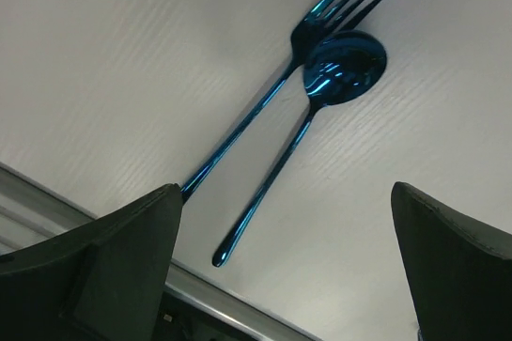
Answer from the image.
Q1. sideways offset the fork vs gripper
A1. 0.7 inches right

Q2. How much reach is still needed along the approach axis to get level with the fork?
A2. approximately 3.6 inches

